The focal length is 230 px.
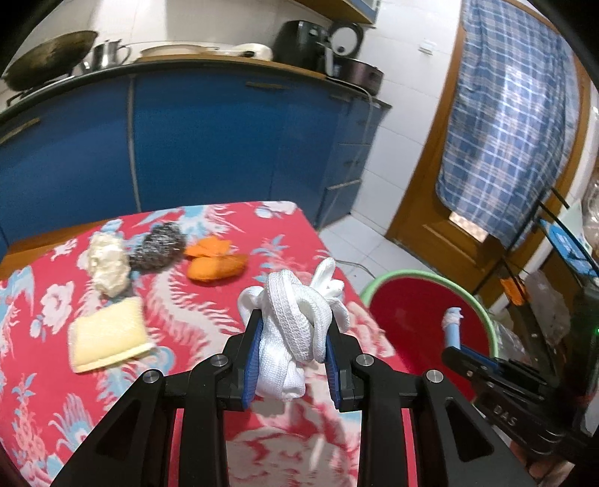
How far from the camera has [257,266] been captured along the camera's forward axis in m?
0.26

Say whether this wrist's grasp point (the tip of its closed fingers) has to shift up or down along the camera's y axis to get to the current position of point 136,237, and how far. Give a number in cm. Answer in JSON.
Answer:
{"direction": "up", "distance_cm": 5.8}

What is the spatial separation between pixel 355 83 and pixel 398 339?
1079mm

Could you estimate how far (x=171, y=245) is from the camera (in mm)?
215

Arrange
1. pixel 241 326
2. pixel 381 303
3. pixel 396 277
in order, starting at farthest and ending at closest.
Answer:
pixel 381 303 → pixel 396 277 → pixel 241 326

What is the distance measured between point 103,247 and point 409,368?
0.58 meters

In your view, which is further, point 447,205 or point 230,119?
point 447,205

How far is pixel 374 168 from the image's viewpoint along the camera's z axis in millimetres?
1281

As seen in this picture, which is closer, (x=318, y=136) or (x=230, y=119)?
(x=230, y=119)

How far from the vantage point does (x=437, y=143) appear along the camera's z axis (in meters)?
0.95

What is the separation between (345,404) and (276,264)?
0.689ft

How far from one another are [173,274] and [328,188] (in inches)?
39.62

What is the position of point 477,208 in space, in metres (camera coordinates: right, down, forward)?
(0.968, -0.252, 0.924)

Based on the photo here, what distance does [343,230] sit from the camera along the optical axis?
1380mm

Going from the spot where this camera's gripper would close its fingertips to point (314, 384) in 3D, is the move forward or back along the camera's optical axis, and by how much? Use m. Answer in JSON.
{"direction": "forward", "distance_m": 0.039}

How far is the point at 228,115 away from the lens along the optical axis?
1.659 ft

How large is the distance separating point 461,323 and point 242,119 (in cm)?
69.8

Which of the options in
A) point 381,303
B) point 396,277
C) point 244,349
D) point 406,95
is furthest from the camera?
point 406,95

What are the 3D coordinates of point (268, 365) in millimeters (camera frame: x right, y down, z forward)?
(-12, 51, 98)

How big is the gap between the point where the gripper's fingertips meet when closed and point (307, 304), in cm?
3.0

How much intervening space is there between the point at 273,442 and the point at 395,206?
140.7 cm

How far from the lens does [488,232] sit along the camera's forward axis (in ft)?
2.88

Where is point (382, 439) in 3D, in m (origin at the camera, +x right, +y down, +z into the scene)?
(0.022, 0.046, 0.041)

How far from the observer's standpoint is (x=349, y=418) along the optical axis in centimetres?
14.9

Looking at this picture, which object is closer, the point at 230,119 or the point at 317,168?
the point at 230,119

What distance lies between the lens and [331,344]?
0.09m

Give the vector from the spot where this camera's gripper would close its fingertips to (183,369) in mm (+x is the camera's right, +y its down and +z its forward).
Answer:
(-90, 58, 25)
